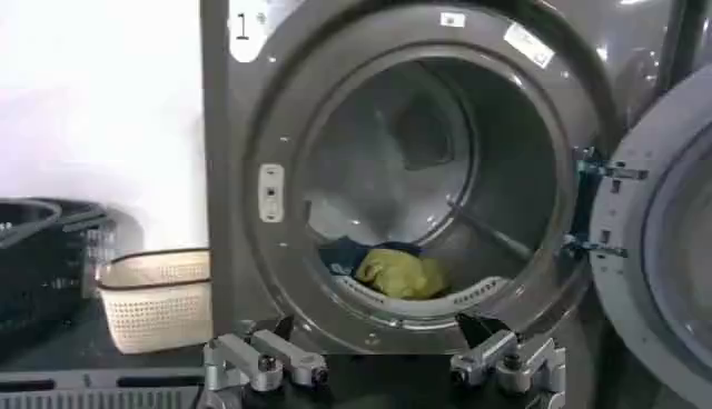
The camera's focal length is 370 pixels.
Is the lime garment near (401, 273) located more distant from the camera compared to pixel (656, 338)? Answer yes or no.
Yes
